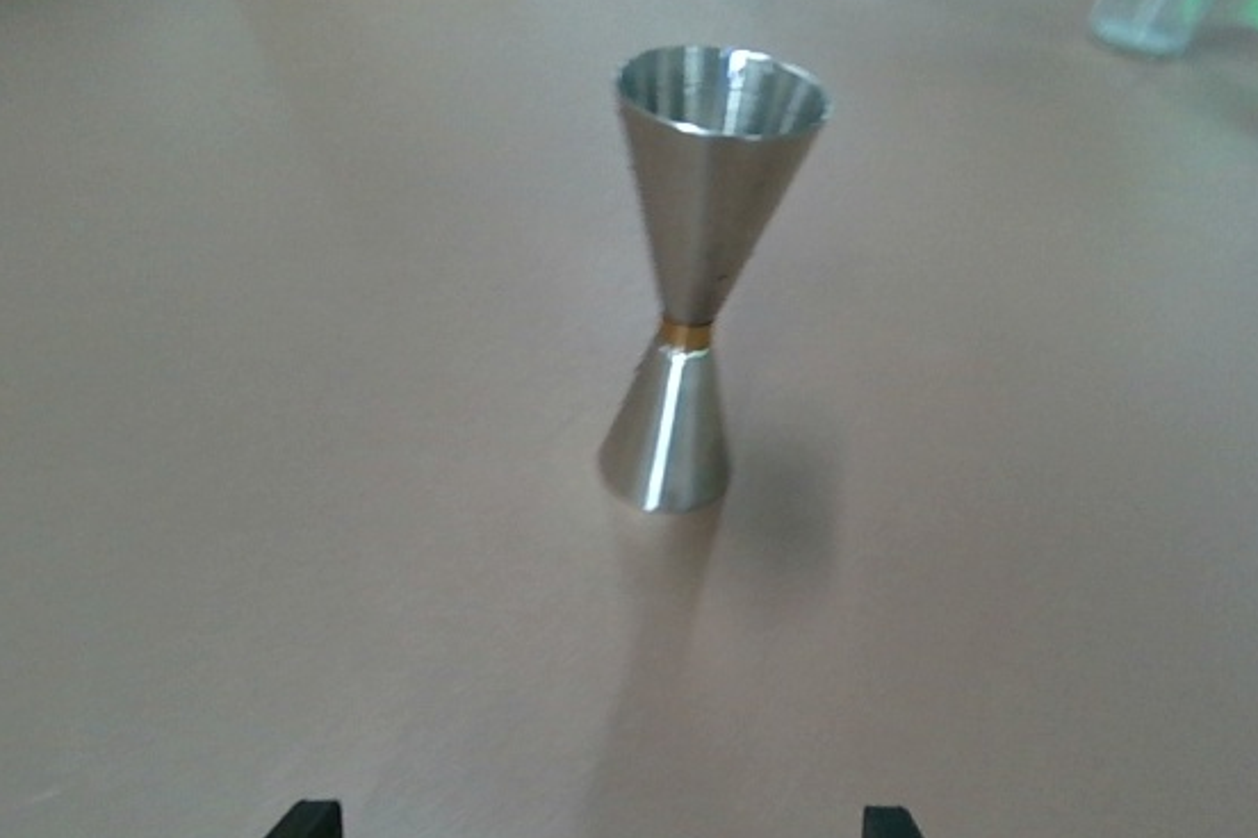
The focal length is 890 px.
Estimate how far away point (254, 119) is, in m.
0.403
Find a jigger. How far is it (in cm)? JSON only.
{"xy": [703, 171], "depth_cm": 18.0}
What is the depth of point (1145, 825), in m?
0.204
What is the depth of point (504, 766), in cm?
19.7
